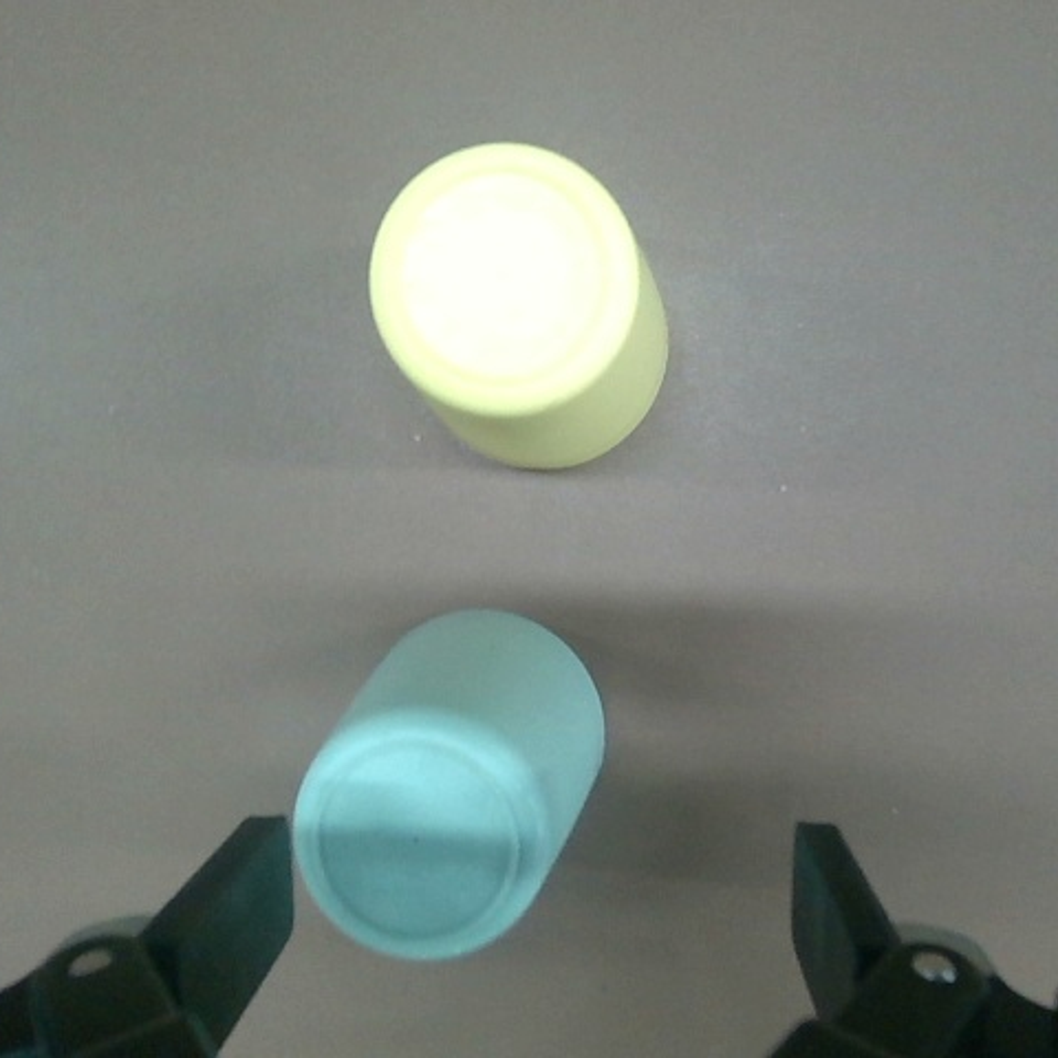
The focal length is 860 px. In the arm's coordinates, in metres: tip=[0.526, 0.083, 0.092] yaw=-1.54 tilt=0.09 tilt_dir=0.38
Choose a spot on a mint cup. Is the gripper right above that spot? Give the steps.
Mint cup: at (450, 783)
Spot straight below the gripper: (560, 801)
Offset right in the image: about -0.022 m
Offset up in the image: about 0.008 m
Image right, in the arm's axes = (cos(yaw), sin(yaw)) = (cos(-1.54), sin(-1.54)) = (0.031, -1.000)
Image up, in the arm's axes = (-sin(yaw), cos(yaw)) = (1.000, 0.031)
Move = offset right * image right + offset up * image up = -0.022 * (0.031, -1.000) + 0.008 * (1.000, 0.031) = (0.007, 0.022) m
Goal = tip + move = (0.526, 0.083) + (0.007, 0.022) = (0.533, 0.105) m
Length of the move = sqrt(0.007^2 + 0.022^2) = 0.023 m
Lined up (within 0.02 m)? 0.023 >= 0.02, so no
